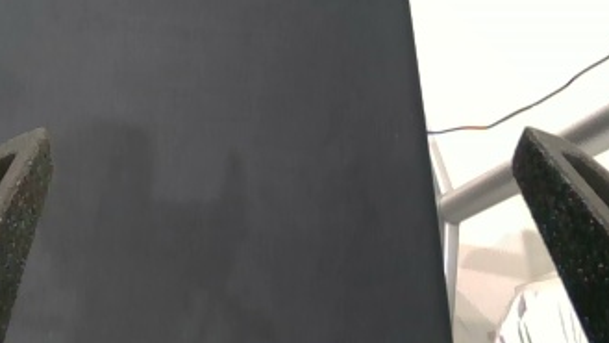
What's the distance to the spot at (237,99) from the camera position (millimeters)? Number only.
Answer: 434
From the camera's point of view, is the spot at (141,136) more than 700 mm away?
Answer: no
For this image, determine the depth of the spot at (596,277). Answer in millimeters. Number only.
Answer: 102
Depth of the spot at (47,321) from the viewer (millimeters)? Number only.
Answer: 331
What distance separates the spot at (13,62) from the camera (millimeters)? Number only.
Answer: 380
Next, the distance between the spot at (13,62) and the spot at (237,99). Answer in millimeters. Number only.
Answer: 156
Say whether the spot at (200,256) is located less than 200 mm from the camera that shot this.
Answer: no
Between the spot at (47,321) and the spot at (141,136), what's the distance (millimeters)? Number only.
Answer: 134
